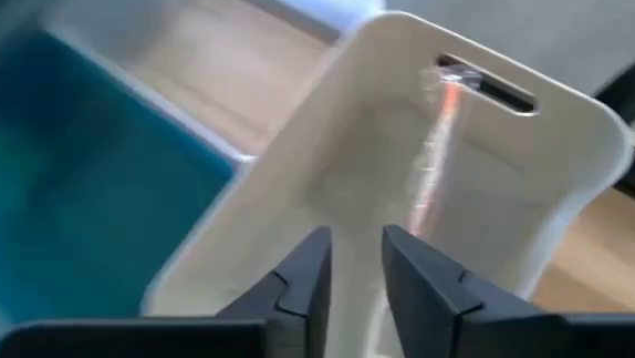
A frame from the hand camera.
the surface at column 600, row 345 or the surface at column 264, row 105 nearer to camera The surface at column 600, row 345.
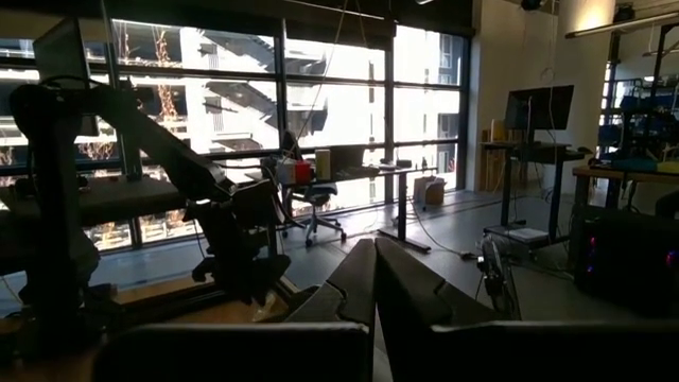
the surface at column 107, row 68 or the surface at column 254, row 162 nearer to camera The surface at column 107, row 68.
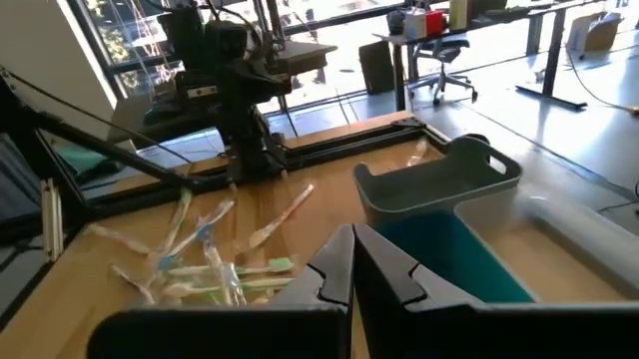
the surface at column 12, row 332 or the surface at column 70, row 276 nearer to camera The surface at column 12, row 332.
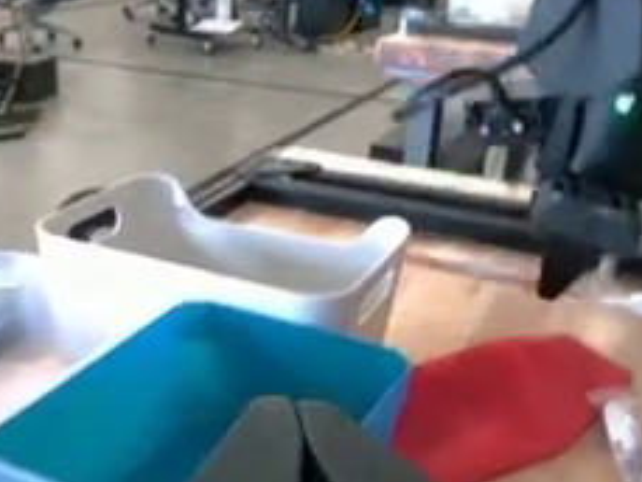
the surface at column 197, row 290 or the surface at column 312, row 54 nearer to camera The surface at column 197, row 290.
